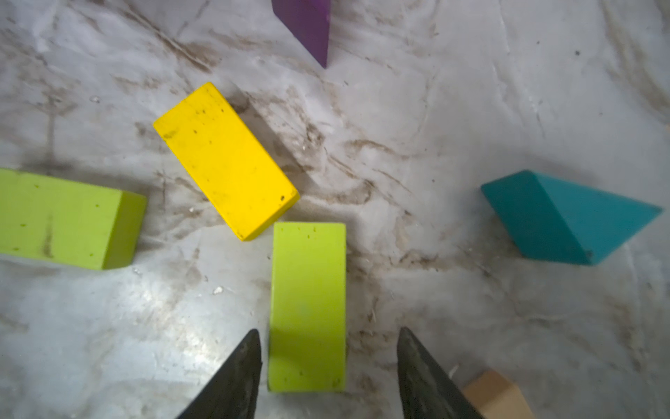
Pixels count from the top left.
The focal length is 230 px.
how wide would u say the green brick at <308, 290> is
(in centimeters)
2.9 cm

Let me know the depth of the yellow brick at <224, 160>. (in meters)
0.096 m from the camera.

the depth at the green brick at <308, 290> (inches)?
About 3.6 in from the camera.

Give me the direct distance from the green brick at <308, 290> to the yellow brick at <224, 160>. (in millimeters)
They're about 60 mm apart.

